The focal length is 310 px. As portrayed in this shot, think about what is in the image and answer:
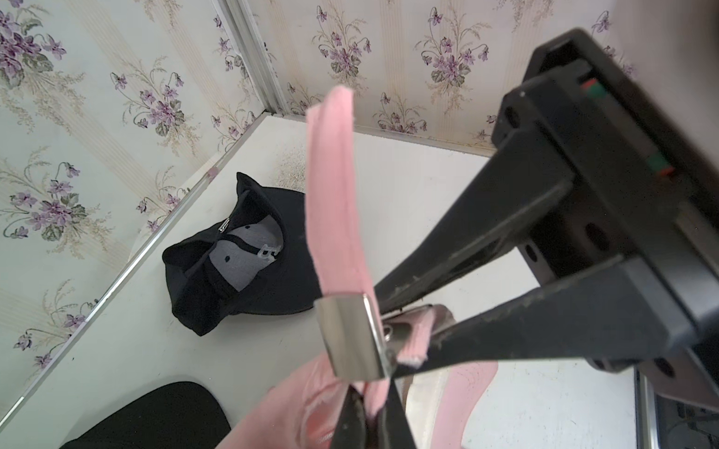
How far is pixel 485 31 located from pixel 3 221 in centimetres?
71.7

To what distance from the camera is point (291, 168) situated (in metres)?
0.614

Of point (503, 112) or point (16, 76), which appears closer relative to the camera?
point (503, 112)

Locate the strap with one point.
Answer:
(332, 189)

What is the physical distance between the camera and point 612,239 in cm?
7.8

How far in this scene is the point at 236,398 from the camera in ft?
1.325

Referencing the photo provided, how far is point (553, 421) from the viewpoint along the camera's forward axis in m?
0.333

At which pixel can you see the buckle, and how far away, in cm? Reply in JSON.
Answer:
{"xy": [351, 338], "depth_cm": 8.2}

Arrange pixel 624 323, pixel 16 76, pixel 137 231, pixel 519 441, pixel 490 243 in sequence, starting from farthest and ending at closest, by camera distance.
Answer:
pixel 137 231, pixel 16 76, pixel 519 441, pixel 490 243, pixel 624 323

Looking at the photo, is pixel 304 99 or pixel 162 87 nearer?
pixel 162 87

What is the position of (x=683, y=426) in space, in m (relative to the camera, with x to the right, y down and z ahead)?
(0.323, 0.188, 0.302)

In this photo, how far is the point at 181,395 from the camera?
1.325 ft

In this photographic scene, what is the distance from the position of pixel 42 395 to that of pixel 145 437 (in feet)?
0.670

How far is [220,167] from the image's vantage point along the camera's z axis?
2.177ft

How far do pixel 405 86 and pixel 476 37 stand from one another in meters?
0.156

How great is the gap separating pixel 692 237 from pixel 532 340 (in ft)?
0.138

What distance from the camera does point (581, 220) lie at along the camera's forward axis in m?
0.087

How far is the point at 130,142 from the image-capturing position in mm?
537

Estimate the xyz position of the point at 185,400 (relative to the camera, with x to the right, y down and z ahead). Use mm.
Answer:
(-211, 201, 399)
